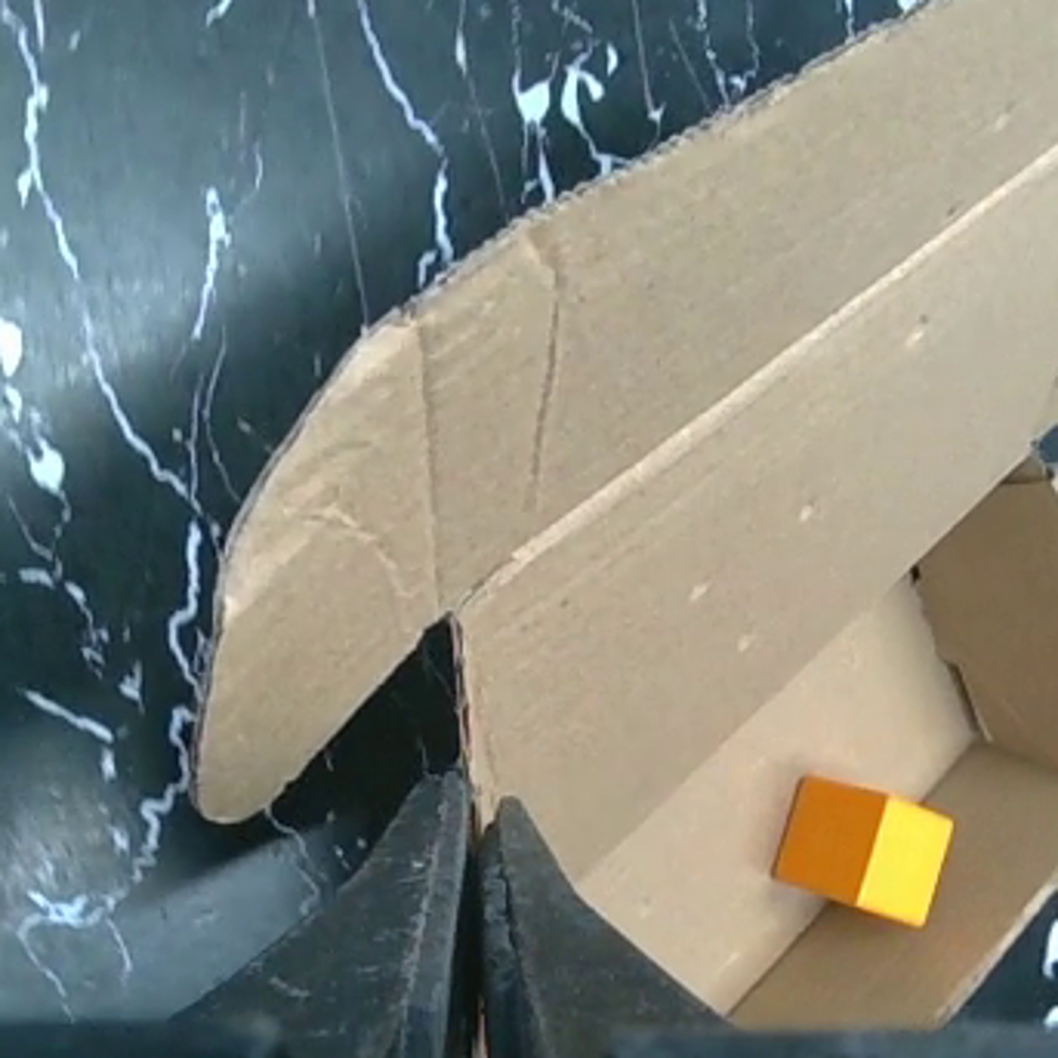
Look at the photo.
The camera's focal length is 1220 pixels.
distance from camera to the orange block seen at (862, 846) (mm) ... 301
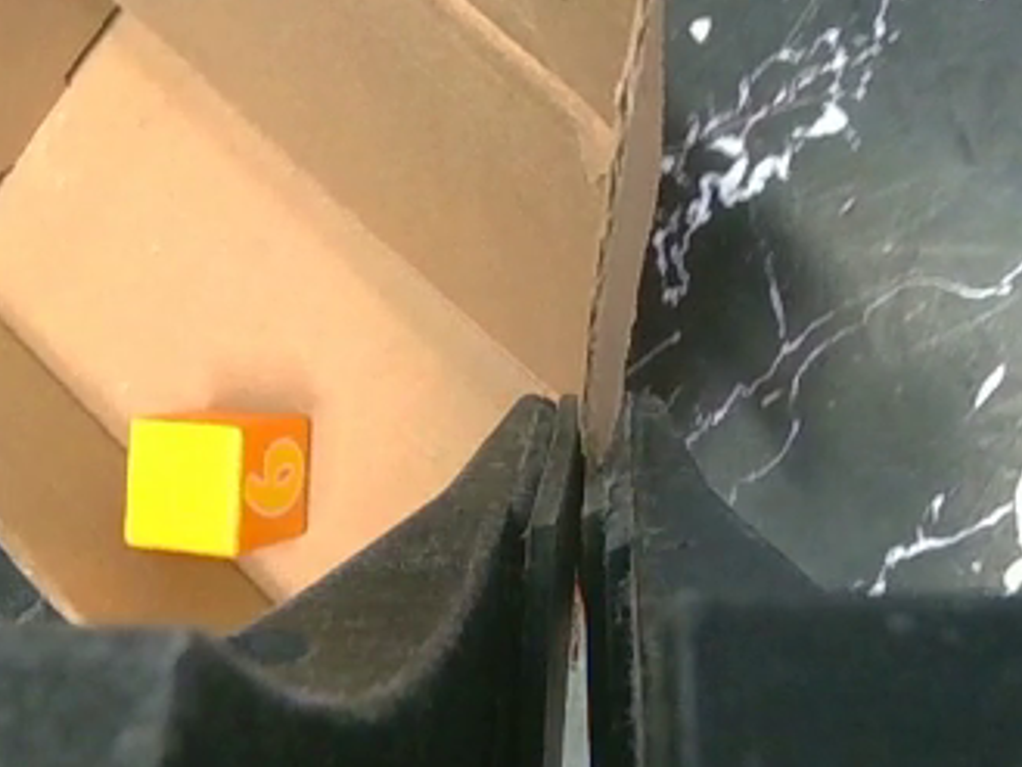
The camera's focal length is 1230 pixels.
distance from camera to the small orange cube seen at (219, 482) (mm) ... 262
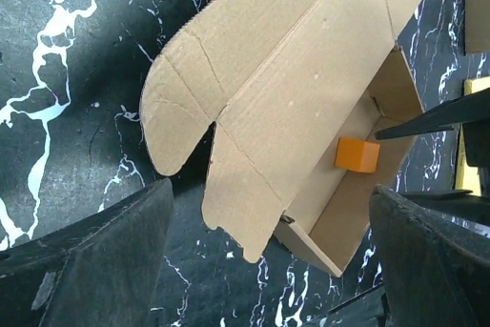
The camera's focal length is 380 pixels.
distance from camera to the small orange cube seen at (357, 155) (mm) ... 346
